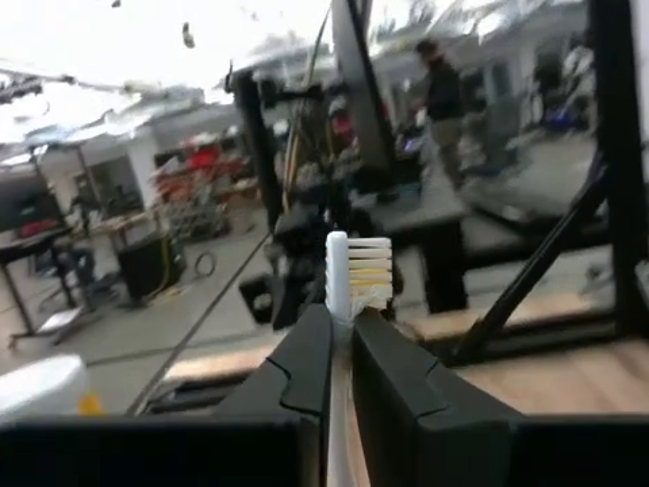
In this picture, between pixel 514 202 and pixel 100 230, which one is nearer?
pixel 514 202

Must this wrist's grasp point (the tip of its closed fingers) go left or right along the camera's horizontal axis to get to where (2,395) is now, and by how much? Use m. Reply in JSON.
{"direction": "left", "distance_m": 0.297}

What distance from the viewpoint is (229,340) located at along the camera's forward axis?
9.865 feet

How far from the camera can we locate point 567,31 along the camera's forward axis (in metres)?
4.28

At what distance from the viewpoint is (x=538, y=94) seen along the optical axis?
4.39 metres

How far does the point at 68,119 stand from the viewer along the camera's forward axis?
15.040 feet

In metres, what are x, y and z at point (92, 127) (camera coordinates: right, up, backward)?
(-2.552, 1.271, -4.652)

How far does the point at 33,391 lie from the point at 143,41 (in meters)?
4.73

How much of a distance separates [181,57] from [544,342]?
4701 mm

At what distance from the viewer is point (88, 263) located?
4.18 meters

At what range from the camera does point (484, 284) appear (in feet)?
3.13

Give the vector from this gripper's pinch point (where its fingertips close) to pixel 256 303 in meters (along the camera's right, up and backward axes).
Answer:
(-0.087, -0.053, -0.415)

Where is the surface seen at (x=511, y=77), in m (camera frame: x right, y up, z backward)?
(1.806, 1.604, -4.342)

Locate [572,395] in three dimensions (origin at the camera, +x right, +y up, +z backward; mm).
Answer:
(295, -181, -534)

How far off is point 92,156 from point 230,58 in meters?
1.87

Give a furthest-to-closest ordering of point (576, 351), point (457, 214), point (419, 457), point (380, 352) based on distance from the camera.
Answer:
point (457, 214) → point (576, 351) → point (380, 352) → point (419, 457)

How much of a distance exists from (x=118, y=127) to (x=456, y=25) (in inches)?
144.51

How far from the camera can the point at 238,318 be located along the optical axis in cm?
335.6

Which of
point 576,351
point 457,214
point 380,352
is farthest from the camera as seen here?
point 457,214

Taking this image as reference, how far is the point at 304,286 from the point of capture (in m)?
0.49

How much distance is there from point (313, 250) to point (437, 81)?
13.683 feet

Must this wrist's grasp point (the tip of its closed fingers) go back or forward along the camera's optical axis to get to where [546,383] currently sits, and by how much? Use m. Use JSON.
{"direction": "forward", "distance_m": 0.456}

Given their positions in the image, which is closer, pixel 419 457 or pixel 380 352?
pixel 419 457

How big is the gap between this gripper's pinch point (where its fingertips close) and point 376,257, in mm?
19

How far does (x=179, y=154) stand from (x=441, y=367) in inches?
206.35

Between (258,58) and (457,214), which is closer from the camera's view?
(457,214)

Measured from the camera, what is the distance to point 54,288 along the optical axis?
169.66 inches
